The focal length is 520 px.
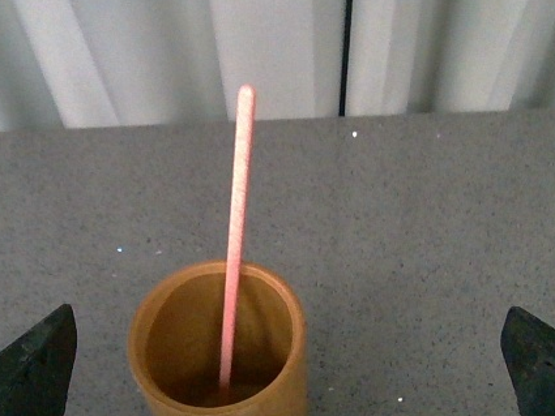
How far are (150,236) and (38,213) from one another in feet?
0.405

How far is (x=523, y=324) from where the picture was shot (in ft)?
0.322

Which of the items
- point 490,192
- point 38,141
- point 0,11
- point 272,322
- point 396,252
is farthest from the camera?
point 38,141

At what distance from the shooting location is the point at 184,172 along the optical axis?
521 mm

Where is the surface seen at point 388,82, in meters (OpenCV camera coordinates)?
(0.114, -0.130, 0.548)

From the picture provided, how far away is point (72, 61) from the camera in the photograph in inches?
20.66

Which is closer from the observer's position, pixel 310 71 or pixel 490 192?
pixel 490 192

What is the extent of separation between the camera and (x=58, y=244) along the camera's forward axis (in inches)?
17.89

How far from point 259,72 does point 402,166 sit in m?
0.175

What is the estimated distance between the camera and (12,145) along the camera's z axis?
57.0 cm

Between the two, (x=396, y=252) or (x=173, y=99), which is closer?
(x=396, y=252)

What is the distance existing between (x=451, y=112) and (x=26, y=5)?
0.452m

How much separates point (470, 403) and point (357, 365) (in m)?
0.073

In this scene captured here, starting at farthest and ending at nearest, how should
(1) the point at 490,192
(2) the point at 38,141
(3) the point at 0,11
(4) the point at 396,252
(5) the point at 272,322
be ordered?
1. (2) the point at 38,141
2. (3) the point at 0,11
3. (1) the point at 490,192
4. (4) the point at 396,252
5. (5) the point at 272,322

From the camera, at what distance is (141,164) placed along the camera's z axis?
1.750 feet

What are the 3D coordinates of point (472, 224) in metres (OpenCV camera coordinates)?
(0.164, 0.014, 0.455)

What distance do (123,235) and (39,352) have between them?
0.392 metres

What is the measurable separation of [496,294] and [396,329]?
0.084 m

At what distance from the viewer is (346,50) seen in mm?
538

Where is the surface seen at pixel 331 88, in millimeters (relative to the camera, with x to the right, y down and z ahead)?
(57, -129, 562)

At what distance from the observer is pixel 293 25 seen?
0.497 meters

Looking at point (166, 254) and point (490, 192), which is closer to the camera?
point (166, 254)

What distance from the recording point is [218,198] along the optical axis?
49.0 centimetres
